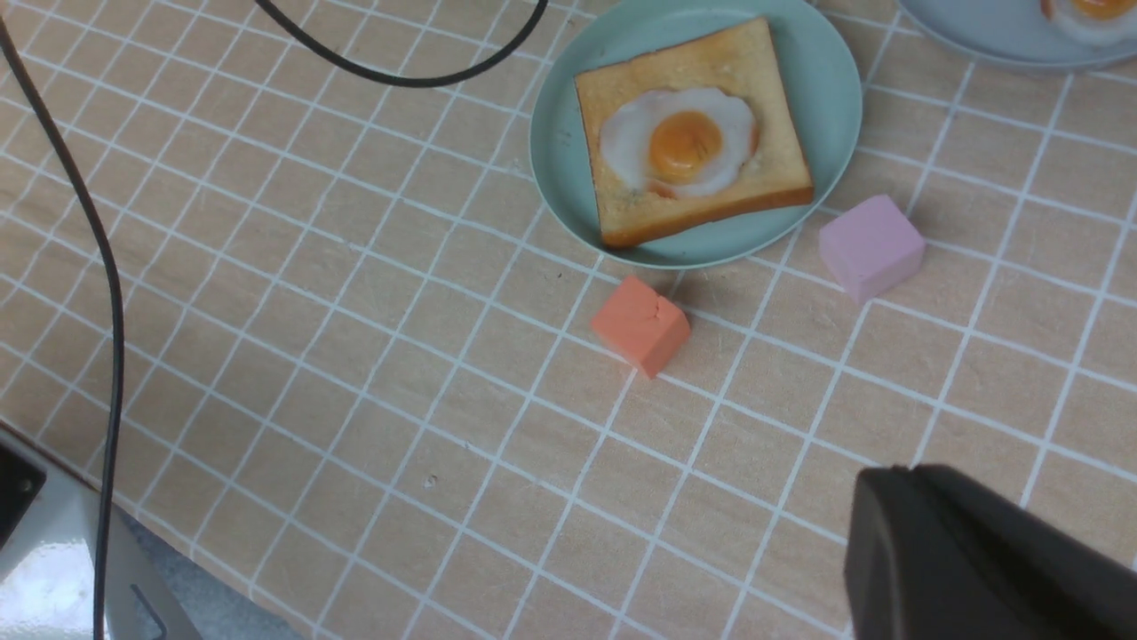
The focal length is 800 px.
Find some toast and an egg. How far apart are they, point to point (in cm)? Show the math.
Toast: at (728, 60), depth ≈ 45.6 cm
Egg: at (680, 134), depth ≈ 43.9 cm
Difference in the image plane ≈ 5.4 cm
Depth difference = 45.6 − 43.9 = 1.7 cm
Straight-line distance = √(difference in the image plane² + depth difference²) = √(5.4² + 1.7²) = 5.7 cm
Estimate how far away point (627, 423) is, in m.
0.427
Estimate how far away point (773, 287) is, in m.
0.431
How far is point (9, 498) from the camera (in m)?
0.489
